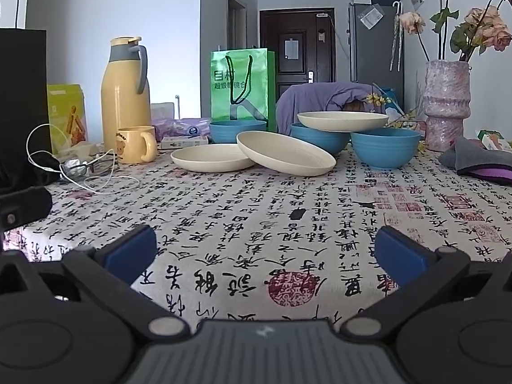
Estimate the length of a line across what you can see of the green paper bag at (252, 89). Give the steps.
Real size ≈ 18.0 cm
Edge pixels: (211, 91), (275, 89)
Apparent size = √((275 − 211)² + (91 − 89)²) = 64 px
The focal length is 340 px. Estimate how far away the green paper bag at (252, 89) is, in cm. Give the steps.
Depth = focal length × real size ÷ apparent size = 340 × 18.0 ÷ 64 = 95.6 cm
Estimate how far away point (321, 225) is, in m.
0.38
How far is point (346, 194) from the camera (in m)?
0.49
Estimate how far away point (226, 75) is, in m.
0.91
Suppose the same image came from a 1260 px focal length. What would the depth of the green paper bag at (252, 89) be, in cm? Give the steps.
Depth = focal length × real size ÷ apparent size = 1260 × 18.0 ÷ 64 = 354.4 cm
